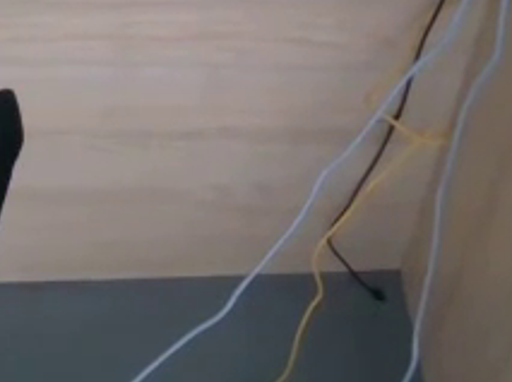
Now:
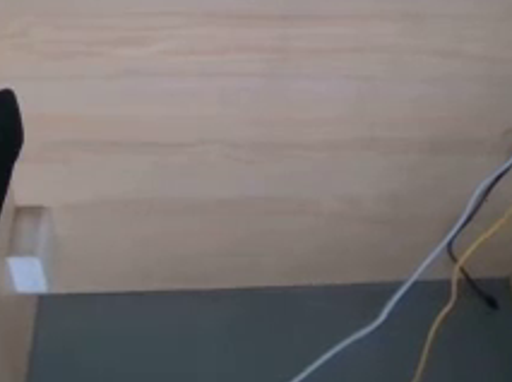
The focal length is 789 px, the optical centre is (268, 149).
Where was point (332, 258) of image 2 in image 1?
[212, 249]
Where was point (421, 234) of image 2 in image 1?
[299, 225]
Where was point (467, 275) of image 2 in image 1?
[349, 267]
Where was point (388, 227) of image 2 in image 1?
[263, 217]
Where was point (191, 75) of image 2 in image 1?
[34, 62]
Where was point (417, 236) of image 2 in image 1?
[294, 228]
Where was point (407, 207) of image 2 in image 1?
[279, 198]
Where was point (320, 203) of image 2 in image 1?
[190, 193]
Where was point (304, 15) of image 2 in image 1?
[138, 2]
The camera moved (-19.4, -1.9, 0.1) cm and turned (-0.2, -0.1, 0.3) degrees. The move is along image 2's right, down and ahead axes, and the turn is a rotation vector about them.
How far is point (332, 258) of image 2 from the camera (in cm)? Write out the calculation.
Same point in image 1: (212, 249)
Lens distortion: small
Corrected for the turn = (212, 249) rotated by (0.2, 0.1, -0.3) degrees = (214, 246)
Disparity in x = 214 - 332 = -118 px
Pixels from centre = 214 - 268 = -54 px
Depth = (focal length * move right - pixels from centre * move ahead) / disparity = (789 * (-19.4) - (-54) * 0.1) / (-118) = (-15306.6 - (-5.4)) / (-118) = -15301.2 / (-118) = 129.7 cm
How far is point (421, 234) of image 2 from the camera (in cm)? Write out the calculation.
Same point in image 1: (299, 225)
Lens distortion: small
Corrected for the turn = (299, 225) rotated by (0.2, 0.1, -0.3) degrees = (301, 222)
Disparity in x = 301 - 421 = -120 px
Pixels from centre = 301 - 268 = 33 px
Depth = (focal length * move right - pixels from centre * move ahead) / disparity = (789 * (-19.4) - 33 * 0.1) / (-120) = (-15306.6 - 3.3) / (-120) = -15309.9 / (-120) = 127.6 cm
